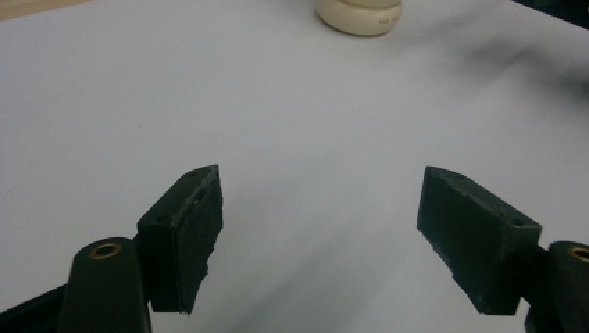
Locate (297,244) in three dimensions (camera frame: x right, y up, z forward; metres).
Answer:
(0.002, -0.048, 0.186)

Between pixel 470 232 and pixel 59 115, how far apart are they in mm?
273

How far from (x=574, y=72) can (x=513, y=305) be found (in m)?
0.41

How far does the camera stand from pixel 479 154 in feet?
0.82

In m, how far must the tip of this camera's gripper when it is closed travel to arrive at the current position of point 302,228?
0.09

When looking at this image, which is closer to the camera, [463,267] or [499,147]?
[463,267]

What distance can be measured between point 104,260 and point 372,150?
8.13 inches

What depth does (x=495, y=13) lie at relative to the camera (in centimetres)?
41.9

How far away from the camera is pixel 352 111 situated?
0.27 meters

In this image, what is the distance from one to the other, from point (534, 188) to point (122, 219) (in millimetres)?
299

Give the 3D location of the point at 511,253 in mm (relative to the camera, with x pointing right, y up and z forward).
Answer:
(48, -19, 67)

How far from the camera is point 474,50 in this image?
13.83 inches

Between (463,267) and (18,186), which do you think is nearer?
(463,267)

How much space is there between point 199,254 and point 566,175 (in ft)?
0.99

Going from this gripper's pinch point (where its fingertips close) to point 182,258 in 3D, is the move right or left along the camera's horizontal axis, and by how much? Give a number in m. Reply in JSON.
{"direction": "left", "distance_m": 0.036}

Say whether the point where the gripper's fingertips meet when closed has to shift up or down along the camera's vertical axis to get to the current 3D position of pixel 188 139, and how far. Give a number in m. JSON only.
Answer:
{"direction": "up", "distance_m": 0.028}

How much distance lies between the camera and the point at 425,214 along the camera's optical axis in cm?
9.4

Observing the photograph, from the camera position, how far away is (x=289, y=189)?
0.21 meters

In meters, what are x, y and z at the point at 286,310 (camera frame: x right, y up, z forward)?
(-0.004, -0.078, 0.164)

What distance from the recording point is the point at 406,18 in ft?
1.25

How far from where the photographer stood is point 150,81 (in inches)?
10.18

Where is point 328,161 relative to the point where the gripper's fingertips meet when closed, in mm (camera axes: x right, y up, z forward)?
(16, 11, 114)

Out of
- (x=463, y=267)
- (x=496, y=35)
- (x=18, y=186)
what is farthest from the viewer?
(x=496, y=35)

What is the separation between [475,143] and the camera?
0.26m

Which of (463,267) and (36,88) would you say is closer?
(463,267)

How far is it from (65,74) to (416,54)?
1.114 ft

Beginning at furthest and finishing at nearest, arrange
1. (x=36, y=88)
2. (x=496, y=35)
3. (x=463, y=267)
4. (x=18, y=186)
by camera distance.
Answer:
1. (x=496, y=35)
2. (x=36, y=88)
3. (x=18, y=186)
4. (x=463, y=267)
